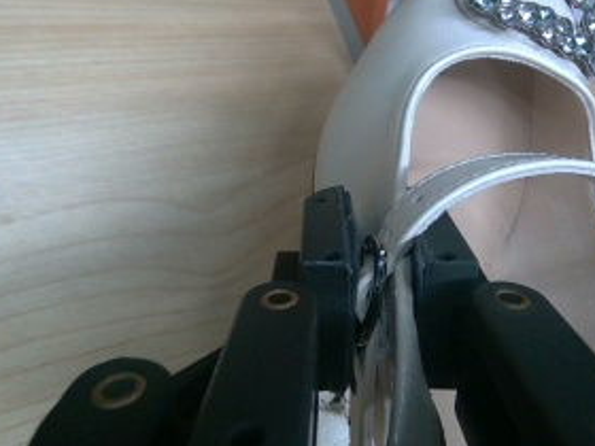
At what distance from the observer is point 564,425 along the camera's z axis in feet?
0.158

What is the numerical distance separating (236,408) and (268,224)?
0.448 ft

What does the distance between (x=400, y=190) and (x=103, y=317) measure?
11.4cm

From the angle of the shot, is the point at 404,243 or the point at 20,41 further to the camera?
the point at 20,41

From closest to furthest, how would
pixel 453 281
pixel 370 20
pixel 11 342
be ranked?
1. pixel 453 281
2. pixel 11 342
3. pixel 370 20

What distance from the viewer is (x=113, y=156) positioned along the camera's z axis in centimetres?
17.8

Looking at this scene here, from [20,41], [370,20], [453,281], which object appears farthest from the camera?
[370,20]

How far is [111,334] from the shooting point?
0.161 m

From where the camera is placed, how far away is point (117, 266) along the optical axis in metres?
0.167

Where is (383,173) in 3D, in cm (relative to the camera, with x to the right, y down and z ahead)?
(2.1, -1.2, 10.9)

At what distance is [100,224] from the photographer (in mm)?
170

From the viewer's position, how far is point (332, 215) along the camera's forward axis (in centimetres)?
9.5

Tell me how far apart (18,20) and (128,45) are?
0.131 ft

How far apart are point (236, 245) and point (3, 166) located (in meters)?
0.085

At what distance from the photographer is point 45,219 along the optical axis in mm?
165

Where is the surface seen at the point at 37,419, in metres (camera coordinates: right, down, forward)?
(-0.081, 0.061, 0.149)

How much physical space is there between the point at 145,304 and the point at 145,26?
11.7 cm

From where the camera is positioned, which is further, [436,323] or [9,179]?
[9,179]

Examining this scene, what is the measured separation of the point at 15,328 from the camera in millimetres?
154

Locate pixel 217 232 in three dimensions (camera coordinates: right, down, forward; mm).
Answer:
(-30, 4, 181)

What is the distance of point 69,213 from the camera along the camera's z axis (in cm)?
16.7

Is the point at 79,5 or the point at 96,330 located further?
the point at 79,5

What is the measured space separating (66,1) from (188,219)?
103mm
